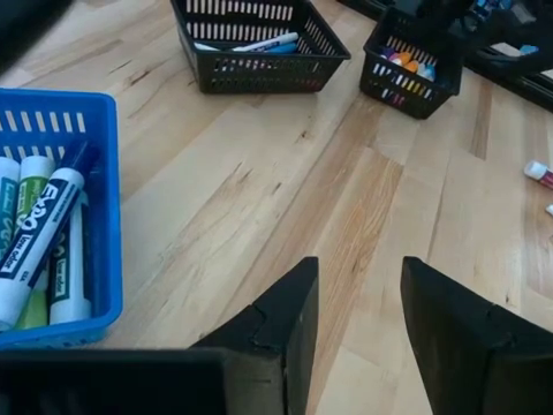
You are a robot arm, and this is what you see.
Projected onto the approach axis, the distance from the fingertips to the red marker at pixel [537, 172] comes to 320 mm.
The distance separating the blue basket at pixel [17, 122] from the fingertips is 241 mm.
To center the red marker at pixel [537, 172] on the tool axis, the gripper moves 228 mm right and 48 mm down.
